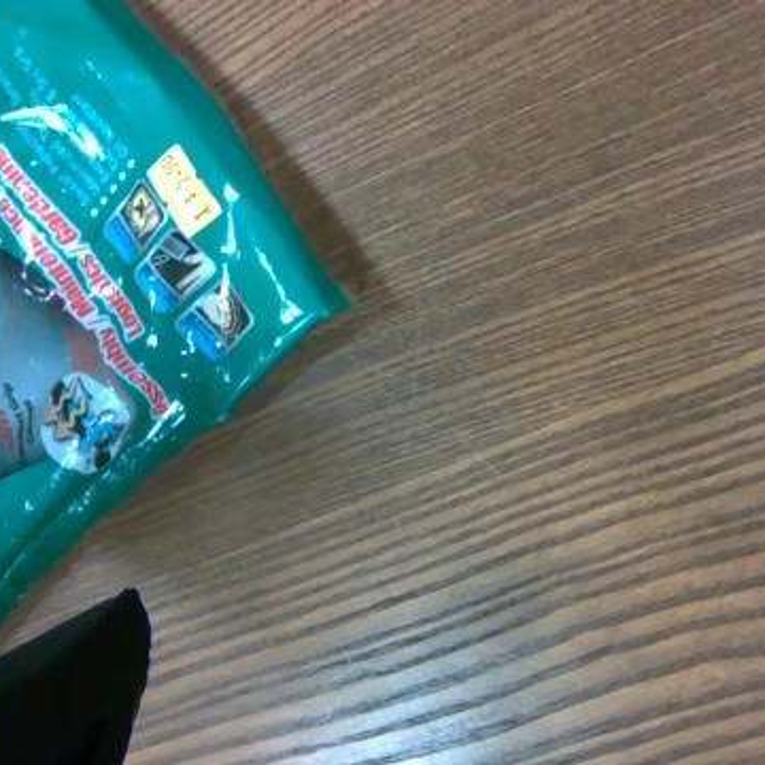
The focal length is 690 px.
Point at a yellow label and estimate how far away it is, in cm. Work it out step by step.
Pixel: (181, 190)
Edge pixels: (160, 158), (205, 225)
Apparent span = √((205 − 160)² + (225 − 158)²) = 81 px
Physical span ≈ 2.1 cm
Distance = focal length × physical span / apparent span = 690 × 2.1 / 81 = 17.9 cm
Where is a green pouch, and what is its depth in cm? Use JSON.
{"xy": [69, 277], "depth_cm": 19.1}
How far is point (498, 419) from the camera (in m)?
0.18
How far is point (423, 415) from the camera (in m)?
0.19
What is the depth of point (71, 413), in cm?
19.7
